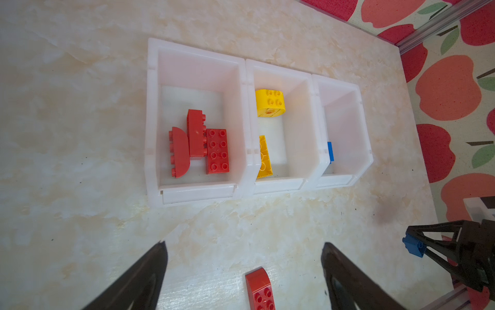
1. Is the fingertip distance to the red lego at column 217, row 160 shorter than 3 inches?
no
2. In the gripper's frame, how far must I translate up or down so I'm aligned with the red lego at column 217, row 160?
1.6 inches down
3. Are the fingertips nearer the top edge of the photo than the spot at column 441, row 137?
no
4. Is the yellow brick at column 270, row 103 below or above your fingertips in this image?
above
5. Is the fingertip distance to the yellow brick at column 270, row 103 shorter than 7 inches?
no
